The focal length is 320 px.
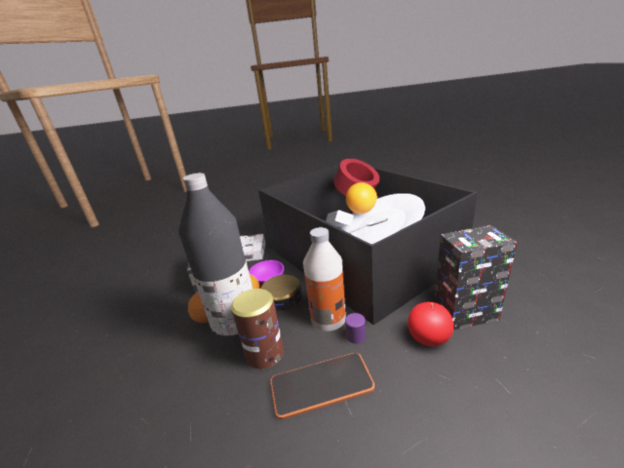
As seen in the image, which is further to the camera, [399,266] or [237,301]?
[399,266]

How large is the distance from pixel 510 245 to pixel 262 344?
16.34 inches

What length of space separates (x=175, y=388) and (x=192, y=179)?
0.336 metres

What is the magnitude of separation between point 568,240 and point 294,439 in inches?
30.27

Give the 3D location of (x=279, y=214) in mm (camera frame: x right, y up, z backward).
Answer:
(-77, 45, -762)

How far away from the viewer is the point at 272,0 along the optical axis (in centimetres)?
195.2

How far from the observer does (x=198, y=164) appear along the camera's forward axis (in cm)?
182.2

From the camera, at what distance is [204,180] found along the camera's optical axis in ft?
1.529

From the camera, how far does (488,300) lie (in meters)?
0.545

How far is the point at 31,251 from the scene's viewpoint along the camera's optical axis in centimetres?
103.5

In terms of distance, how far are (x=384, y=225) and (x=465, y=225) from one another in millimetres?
166

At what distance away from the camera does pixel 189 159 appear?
195.4cm

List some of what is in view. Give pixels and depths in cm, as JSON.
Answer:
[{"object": "bowl", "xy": [266, 270], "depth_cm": 78.0}, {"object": "block", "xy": [339, 218], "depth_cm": 72.0}, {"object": "bottle", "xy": [324, 283], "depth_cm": 54.2}, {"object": "phone", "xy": [320, 385], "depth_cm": 48.6}]

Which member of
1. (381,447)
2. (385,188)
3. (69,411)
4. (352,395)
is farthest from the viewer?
(385,188)

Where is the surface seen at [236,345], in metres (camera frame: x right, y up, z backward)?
(-0.133, -0.197, -0.566)

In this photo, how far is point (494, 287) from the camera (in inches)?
20.97

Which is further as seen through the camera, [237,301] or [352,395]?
[237,301]

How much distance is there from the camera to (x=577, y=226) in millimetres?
820
